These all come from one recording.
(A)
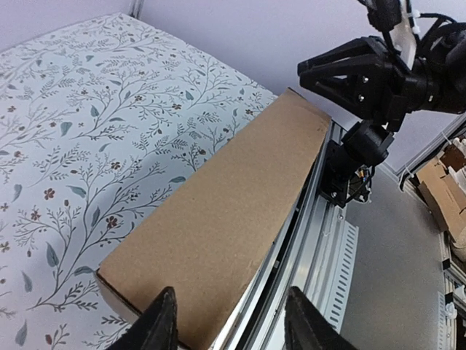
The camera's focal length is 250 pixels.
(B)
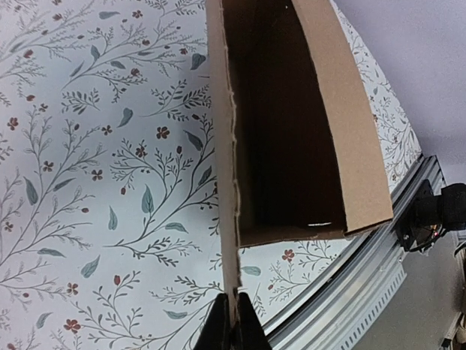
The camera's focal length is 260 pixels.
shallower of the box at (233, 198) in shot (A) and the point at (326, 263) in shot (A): box at (233, 198) in shot (A)
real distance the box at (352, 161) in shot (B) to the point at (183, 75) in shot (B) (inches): 10.2
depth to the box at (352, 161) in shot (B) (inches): 6.0
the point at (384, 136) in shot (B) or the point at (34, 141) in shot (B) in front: point at (34, 141) in shot (B)
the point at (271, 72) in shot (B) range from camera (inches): 10.6
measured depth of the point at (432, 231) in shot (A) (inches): 22.3
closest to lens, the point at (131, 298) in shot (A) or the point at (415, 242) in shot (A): point at (131, 298) in shot (A)
